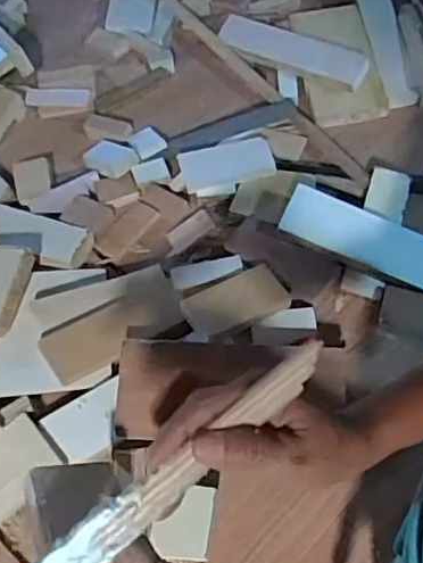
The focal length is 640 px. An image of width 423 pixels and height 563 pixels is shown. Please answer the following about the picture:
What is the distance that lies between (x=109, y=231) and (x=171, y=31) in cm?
31.6

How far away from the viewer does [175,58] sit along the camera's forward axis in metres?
0.89

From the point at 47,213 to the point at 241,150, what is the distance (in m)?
0.23

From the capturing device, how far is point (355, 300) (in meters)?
0.66

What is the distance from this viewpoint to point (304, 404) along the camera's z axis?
0.33 m

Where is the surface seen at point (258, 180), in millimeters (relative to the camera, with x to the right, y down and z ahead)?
(57, -112, 742)

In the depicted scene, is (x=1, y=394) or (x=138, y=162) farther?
(x=138, y=162)

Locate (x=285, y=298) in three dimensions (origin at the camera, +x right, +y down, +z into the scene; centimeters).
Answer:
(7.8, 1.9, 65.2)

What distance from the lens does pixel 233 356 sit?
60.5cm

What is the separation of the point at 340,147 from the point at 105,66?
338mm

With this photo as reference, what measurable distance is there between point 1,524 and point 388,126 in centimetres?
60.7

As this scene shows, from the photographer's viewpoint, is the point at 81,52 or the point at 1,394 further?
the point at 81,52

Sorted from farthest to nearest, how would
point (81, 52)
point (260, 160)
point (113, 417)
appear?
point (81, 52) → point (260, 160) → point (113, 417)

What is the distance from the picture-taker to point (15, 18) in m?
0.96

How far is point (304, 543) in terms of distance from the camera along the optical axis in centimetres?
54.8

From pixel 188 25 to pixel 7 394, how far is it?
0.54 meters

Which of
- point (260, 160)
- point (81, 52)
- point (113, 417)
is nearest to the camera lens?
point (113, 417)

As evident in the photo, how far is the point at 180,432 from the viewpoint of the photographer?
12.07 inches

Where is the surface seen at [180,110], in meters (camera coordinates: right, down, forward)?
(-0.034, -0.211, 0.849)

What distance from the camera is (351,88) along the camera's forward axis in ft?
2.57

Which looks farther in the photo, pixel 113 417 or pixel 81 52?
pixel 81 52

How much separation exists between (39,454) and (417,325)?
1.271 feet

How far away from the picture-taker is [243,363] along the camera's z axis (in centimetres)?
60.4
